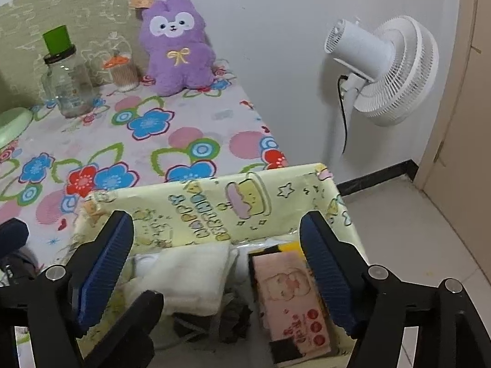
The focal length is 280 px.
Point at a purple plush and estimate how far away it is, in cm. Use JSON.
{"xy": [173, 30], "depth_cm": 52.9}
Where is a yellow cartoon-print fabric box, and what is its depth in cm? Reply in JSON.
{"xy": [255, 205], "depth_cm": 22.3}
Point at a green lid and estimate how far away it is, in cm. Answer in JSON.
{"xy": [56, 38], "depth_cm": 45.6}
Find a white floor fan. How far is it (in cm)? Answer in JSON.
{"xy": [392, 63], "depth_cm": 54.0}
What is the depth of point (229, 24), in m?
0.644
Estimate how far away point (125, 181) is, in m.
0.370
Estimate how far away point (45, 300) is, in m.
0.060
